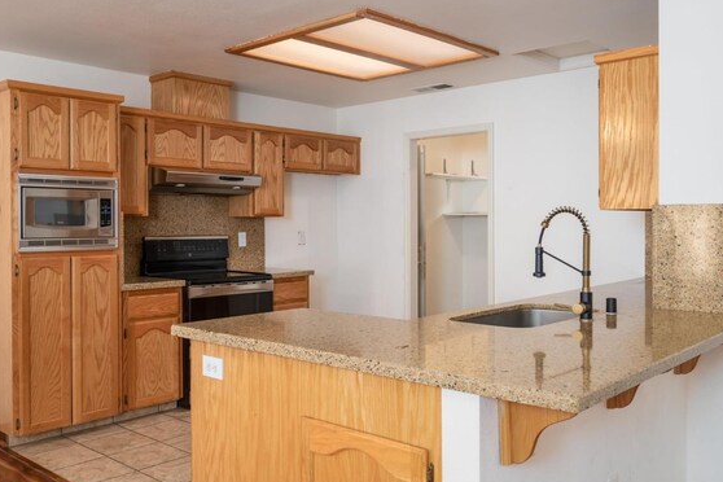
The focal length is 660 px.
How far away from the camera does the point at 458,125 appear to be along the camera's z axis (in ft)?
18.0

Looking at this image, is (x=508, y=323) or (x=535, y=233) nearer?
(x=508, y=323)

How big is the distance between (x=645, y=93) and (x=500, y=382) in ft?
6.92

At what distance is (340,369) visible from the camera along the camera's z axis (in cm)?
178

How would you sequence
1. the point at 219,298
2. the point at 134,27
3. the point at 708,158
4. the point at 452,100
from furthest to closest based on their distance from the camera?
the point at 452,100, the point at 219,298, the point at 134,27, the point at 708,158

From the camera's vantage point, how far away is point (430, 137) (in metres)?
5.74

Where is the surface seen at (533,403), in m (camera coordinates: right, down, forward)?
(0.35, 0.34, 1.37)

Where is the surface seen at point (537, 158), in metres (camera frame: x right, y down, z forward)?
(1.34, -0.63, 5.01)

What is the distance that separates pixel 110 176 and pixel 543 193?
306 centimetres

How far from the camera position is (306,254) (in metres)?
6.06

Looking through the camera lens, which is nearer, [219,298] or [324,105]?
[219,298]

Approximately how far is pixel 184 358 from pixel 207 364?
246 centimetres

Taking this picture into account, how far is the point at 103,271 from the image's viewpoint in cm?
405

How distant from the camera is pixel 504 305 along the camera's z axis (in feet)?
9.44

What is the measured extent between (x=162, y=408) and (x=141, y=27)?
248 cm

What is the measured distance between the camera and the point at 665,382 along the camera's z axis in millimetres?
2645

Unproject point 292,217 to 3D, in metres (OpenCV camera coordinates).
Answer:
(-0.62, -0.22, 5.94)

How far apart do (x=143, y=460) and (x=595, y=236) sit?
10.8 ft

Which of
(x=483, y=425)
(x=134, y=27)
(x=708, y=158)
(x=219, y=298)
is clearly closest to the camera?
(x=483, y=425)

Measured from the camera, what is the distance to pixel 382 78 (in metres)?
4.55

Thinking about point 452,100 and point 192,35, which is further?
point 452,100

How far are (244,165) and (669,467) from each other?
3.52 m

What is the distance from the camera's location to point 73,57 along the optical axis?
434 cm
